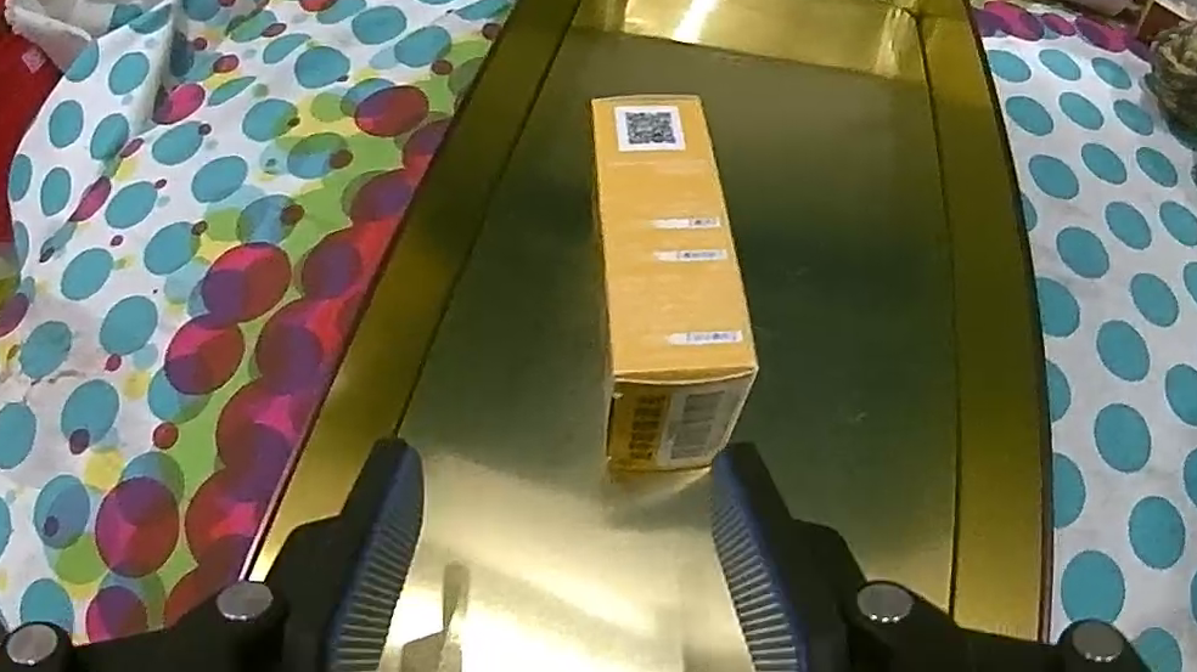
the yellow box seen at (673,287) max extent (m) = 0.10
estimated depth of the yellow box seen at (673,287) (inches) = 6
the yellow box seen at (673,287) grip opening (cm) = 3
